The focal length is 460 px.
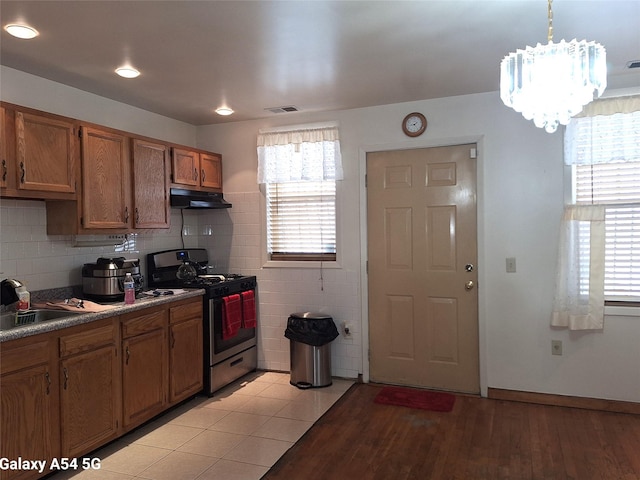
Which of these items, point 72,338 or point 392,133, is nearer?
point 72,338

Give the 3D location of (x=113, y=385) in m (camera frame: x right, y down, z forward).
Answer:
(-1.34, 0.94, 2.98)

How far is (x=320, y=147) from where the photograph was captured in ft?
14.0

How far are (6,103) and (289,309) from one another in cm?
277

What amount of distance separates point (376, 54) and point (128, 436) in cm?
304

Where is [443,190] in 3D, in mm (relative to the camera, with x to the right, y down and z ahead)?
(1048, -420, 3895)

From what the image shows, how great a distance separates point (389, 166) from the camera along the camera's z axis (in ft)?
13.4

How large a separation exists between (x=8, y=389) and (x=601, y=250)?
3884 millimetres

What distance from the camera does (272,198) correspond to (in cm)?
455

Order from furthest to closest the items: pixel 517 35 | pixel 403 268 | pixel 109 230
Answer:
pixel 403 268, pixel 109 230, pixel 517 35

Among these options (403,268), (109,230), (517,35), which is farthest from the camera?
(403,268)

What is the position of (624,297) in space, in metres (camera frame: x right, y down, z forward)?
(2.27, 0.43, 3.42)

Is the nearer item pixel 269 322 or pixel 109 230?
pixel 109 230

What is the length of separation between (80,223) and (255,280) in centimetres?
182

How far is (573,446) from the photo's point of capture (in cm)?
296

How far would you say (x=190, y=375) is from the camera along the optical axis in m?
3.71

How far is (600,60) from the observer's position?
1.82 metres

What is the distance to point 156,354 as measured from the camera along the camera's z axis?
336 centimetres

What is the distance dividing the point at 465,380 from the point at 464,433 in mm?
781

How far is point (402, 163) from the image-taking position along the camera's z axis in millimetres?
4035

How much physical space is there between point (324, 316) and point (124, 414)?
1.82m

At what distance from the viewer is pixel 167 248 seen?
4.40 metres

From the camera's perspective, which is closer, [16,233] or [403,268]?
[16,233]
